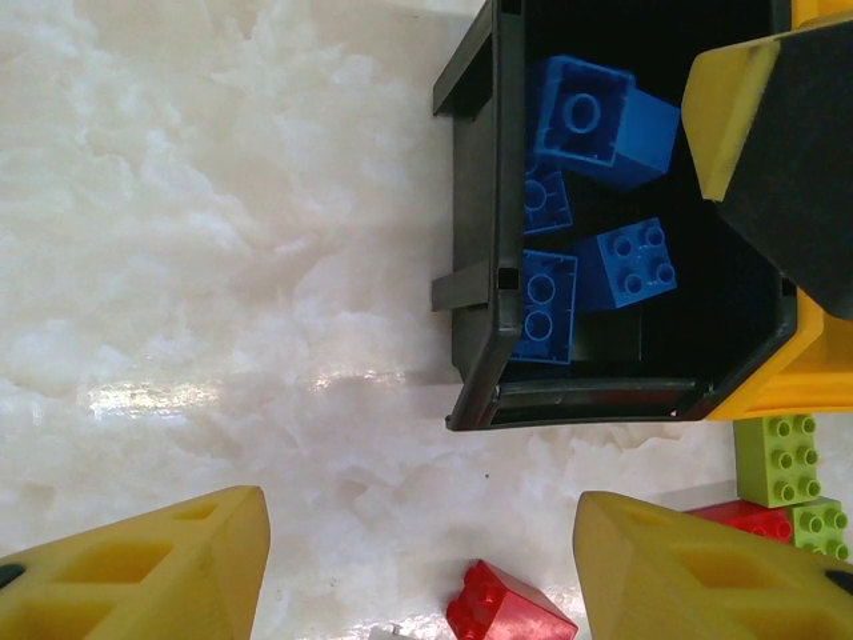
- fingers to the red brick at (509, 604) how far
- Around 0.148 m.
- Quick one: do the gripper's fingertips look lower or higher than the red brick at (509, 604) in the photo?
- Higher.
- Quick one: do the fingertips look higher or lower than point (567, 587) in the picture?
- Higher.
